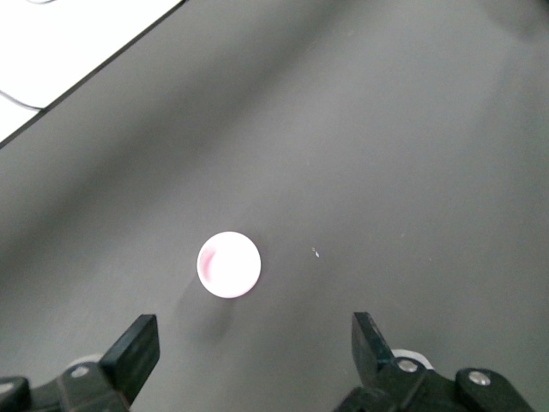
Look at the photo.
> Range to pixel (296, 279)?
around 49.8 centimetres
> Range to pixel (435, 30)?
around 72.1 centimetres
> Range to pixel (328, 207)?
around 54.3 centimetres
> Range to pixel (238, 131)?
around 53.0 centimetres
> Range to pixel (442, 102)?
around 67.3 centimetres
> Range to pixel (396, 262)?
around 55.1 centimetres
